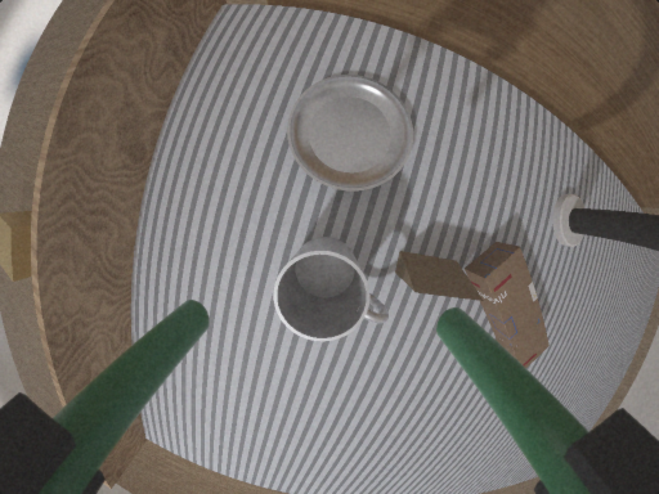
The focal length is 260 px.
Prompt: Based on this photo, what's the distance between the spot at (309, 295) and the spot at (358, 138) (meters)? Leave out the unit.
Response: 0.205

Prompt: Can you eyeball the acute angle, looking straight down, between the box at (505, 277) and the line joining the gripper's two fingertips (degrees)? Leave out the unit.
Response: 53

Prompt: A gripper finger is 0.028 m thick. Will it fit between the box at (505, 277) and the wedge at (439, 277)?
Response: No.

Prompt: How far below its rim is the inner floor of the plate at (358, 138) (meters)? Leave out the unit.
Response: 0.018

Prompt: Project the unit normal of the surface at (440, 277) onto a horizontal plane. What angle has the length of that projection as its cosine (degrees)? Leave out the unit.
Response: 19

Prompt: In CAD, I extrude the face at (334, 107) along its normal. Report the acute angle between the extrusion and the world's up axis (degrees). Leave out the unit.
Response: 1

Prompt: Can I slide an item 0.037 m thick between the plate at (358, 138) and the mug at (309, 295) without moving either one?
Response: Yes.

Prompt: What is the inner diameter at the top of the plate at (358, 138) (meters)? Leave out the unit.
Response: 0.144

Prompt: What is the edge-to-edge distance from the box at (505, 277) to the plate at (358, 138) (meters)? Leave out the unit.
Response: 0.159

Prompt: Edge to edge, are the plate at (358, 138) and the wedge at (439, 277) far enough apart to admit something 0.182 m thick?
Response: No.

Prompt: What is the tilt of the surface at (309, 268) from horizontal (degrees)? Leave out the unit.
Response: 0

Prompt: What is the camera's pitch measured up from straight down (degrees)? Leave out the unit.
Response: 8

